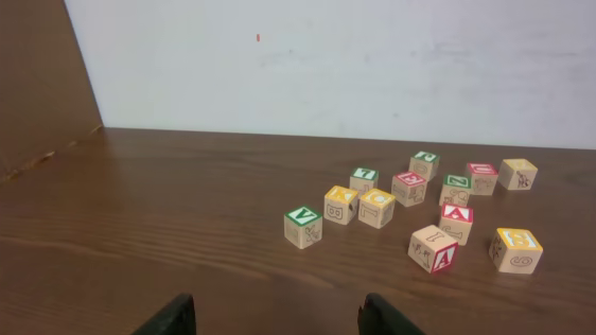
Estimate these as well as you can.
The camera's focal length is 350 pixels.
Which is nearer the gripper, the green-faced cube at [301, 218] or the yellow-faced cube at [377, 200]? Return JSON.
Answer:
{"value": "green-faced cube"}
